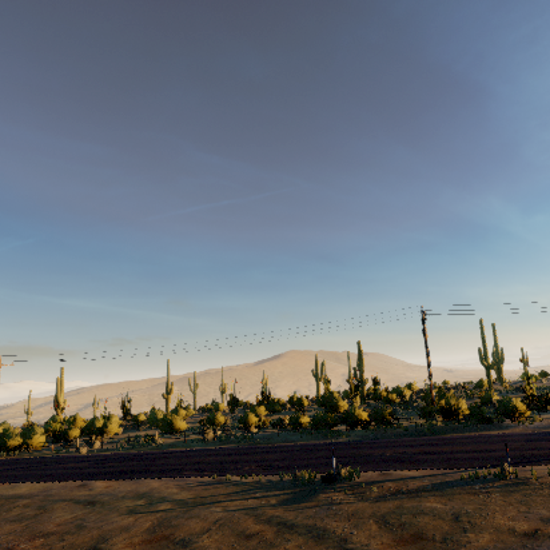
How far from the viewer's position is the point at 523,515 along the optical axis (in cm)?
1024

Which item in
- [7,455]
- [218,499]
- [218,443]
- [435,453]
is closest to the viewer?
[218,499]

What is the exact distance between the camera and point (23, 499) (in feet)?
63.8

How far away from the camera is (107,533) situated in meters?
13.5

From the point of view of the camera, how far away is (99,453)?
109 ft

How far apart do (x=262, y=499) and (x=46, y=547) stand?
6406mm

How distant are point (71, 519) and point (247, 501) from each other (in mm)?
6071

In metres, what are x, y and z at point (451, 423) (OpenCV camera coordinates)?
(11.82, 9.98, 26.59)

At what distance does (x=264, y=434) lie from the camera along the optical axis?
3327 centimetres

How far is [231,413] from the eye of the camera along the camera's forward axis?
2656 inches

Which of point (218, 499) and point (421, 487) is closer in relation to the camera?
point (421, 487)

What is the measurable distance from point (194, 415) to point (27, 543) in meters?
59.2

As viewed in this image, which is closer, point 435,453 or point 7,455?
point 435,453

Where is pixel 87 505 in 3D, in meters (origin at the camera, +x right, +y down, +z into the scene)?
(-7.05, 9.00, 17.22)

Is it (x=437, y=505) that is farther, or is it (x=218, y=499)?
(x=218, y=499)

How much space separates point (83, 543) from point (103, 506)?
13.4 feet

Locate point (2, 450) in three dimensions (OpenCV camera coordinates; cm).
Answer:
(-2253, 1506, 3871)

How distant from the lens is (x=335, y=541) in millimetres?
10425

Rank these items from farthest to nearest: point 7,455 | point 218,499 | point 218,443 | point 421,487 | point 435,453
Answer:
point 7,455 → point 218,443 → point 435,453 → point 218,499 → point 421,487

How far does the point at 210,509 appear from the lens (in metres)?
14.5

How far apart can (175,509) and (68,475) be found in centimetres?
1159

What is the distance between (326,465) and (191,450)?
510 inches

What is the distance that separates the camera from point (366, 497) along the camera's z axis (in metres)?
13.7
